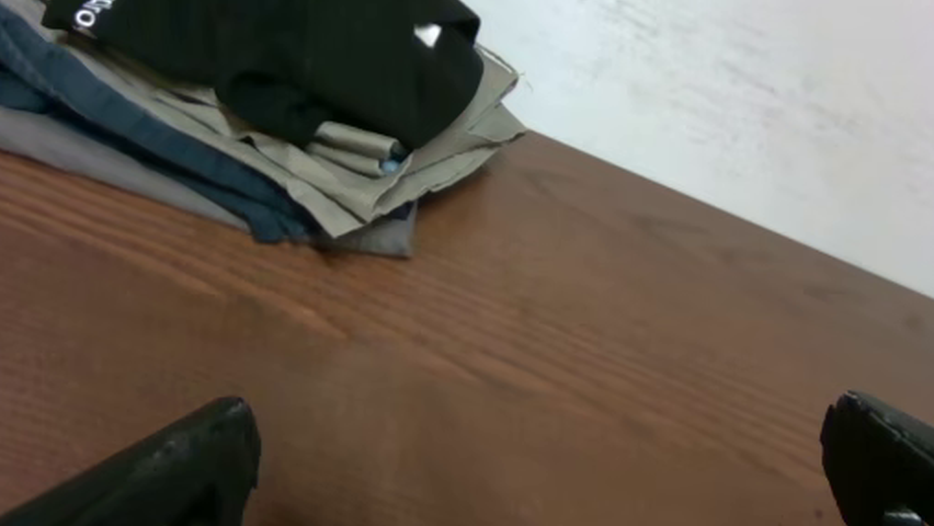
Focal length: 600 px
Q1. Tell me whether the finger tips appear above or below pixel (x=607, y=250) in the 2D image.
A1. below

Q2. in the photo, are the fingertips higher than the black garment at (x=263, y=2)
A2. no

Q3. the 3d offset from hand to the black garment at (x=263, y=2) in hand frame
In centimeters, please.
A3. left: 15.4 cm, then up: 3.3 cm, then forward: 27.5 cm

